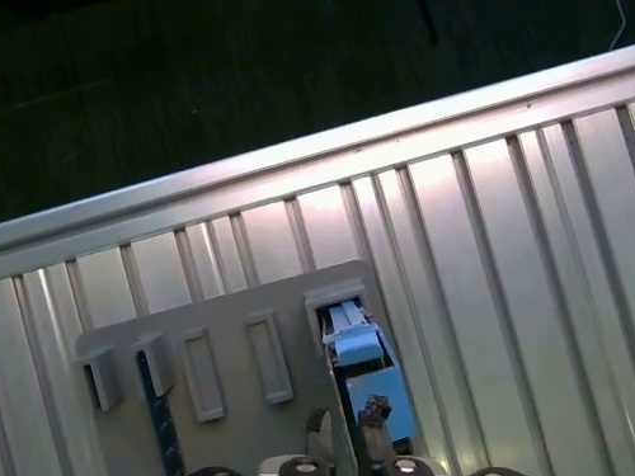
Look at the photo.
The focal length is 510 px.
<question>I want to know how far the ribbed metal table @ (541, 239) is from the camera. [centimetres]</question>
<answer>34.6</answer>
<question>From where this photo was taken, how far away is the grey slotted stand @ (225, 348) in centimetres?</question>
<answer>33.6</answer>
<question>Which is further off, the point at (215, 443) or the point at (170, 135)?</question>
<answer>point at (170, 135)</answer>
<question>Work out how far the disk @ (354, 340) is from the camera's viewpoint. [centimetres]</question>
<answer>19.1</answer>
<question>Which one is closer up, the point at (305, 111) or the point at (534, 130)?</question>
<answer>point at (534, 130)</answer>
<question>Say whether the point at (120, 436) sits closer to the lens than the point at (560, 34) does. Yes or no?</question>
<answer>yes</answer>
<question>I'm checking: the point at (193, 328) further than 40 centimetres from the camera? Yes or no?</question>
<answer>no</answer>
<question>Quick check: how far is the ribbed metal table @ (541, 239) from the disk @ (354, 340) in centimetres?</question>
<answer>21.3</answer>
